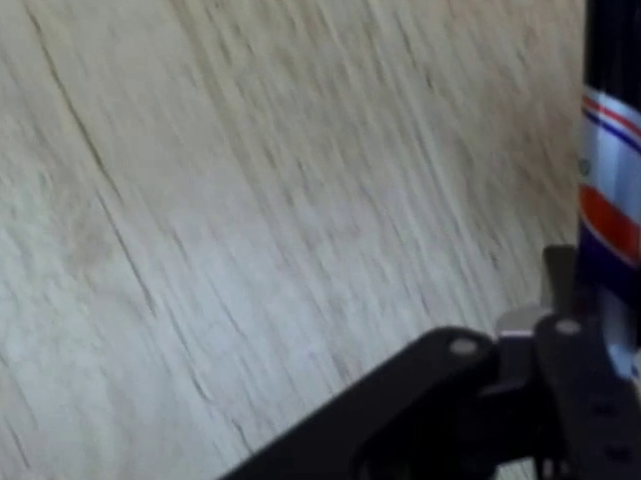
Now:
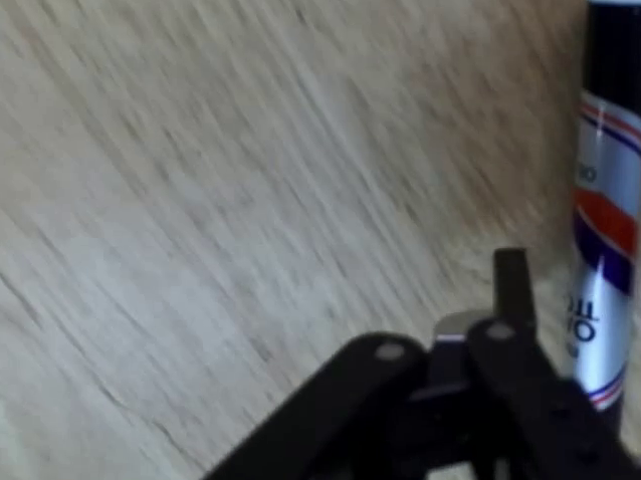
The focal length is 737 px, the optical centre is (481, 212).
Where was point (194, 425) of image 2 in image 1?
[267, 428]
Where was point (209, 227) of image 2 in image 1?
[317, 249]
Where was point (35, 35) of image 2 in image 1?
[210, 70]
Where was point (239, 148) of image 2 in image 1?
[357, 185]
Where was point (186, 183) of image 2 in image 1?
[306, 208]
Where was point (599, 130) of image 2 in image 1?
moved
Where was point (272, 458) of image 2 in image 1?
on the gripper
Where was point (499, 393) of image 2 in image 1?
on the gripper
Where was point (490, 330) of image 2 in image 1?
on the gripper
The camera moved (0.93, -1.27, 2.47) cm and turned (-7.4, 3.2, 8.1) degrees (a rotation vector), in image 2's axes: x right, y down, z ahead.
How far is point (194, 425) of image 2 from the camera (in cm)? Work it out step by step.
In image 1: (267, 428)
Lens distortion: small
Corrected for the turn = (267, 428) rotated by (7.4, -3.2, -8.1) degrees = (255, 361)
Parallax in y = 361 - 425 = -64 px
Pixels from centre = 361 - 212 = 149 px
Depth = (focal length * move down - pixels from centre * move ahead) / parallax = (737 * (-1.27) - 149 * 2.47) / (-64) = (-935.99 - 368.03) / (-64) = -1304.02 / (-64) = 20.4 cm
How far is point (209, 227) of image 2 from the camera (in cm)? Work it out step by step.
In image 1: (317, 249)
Lens distortion: small
Corrected for the turn = (317, 249) rotated by (7.4, -3.2, -8.1) degrees = (274, 180)
Parallax in x = 274 - 209 = 65 px
Pixels from centre = 274 - 481 = -207 px
Depth = (focal length * move right - pixels from centre * move ahead) / parallax = (737 * 0.93 - (-207) * 2.47) / 65 = (685.41 - (-511.29)) / 65 = 1196.7 / 65 = 18.4 cm
